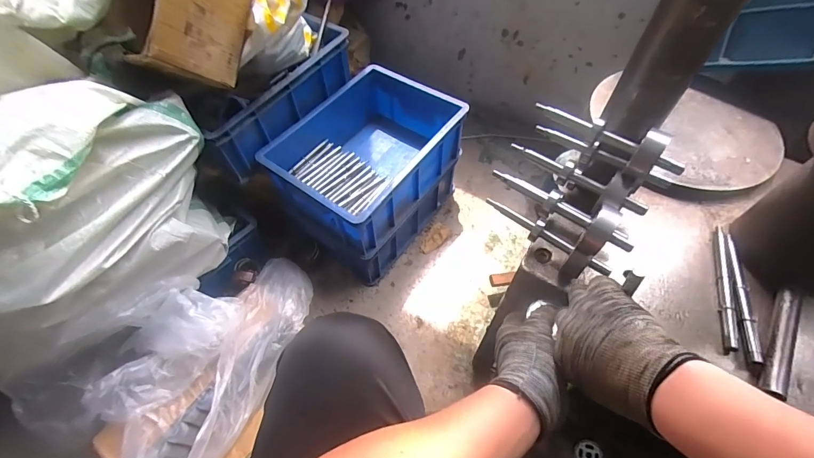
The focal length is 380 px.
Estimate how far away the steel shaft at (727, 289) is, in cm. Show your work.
Opposite edges: (718, 225), (731, 352)
True span ≈ 14.9 cm
Span in the image = √((731 - 718)² + (352 - 225)²) = 128 px
Distance = focal length · true span / span in the image = 380 · 14.9 / 128 = 44.2 cm
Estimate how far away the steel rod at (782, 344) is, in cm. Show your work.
Opposite edges: (791, 291), (770, 394)
True span ≈ 11.1 cm
Span in the image = √((791 - 770)² + (394 - 291)²) = 105 px
Distance = focal length · true span / span in the image = 380 · 11.1 / 105 = 40.2 cm
